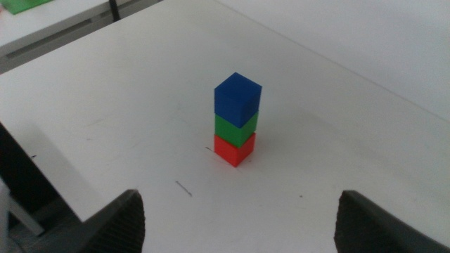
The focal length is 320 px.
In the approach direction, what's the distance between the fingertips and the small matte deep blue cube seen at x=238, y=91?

13.4 in.

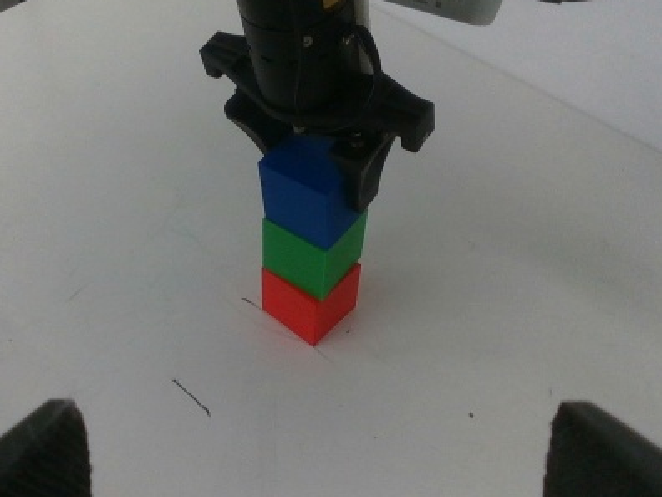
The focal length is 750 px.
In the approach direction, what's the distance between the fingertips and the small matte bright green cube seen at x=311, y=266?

13.9 in.

